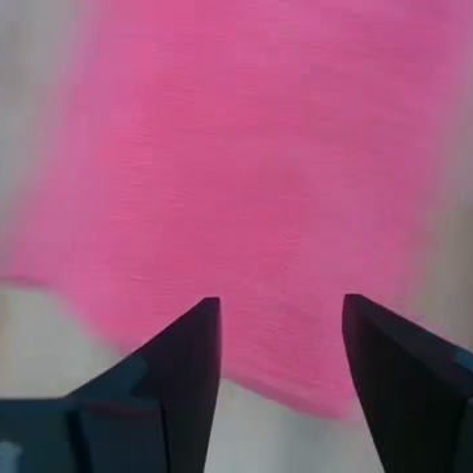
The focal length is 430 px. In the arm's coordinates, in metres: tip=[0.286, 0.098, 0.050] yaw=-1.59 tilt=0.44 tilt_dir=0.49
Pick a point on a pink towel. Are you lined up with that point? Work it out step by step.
Pink towel: at (238, 183)
Spot straight below the gripper: (300, 294)
Offset right in the image ≈ -0.025 m
Offset up in the image ≈ 0.045 m
Image right, in the arm's axes = (cos(yaw), sin(yaw)) = (cos(-1.59), sin(-1.59)) = (-0.019, -1.000)
Image up, in the arm's axes = (-sin(yaw), cos(yaw)) = (1.000, -0.019)
Move = offset right × image right + offset up × image up = -0.025 × (-0.019, -1.000) + 0.045 × (1.000, -0.019) = (0.045, 0.024) m
Target = tip + move = (0.286, 0.098) + (0.045, 0.024) = (0.331, 0.122) m
Length of the move = √(0.045² + 0.024²) = 0.051 m
Lined up (within 0.02 m)? 0.051 ≥ 0.02, so no
